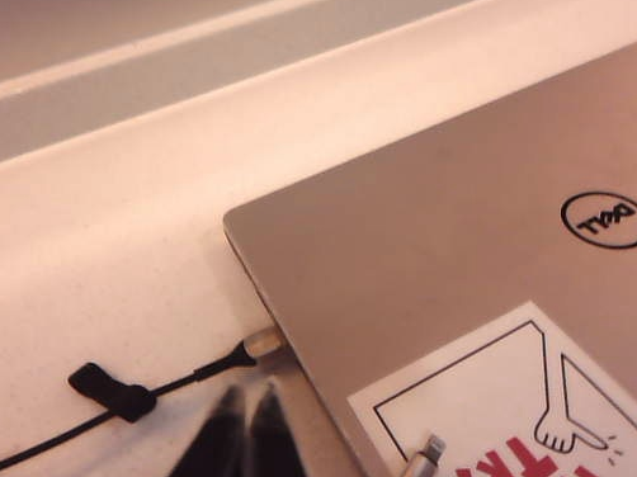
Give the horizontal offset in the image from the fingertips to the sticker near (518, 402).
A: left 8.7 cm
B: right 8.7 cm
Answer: B
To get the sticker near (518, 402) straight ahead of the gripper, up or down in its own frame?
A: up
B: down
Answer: B
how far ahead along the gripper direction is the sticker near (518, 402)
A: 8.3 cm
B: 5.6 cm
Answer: A
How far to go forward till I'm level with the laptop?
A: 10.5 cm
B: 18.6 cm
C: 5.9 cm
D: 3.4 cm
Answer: B
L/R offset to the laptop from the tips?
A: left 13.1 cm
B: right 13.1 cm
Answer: B
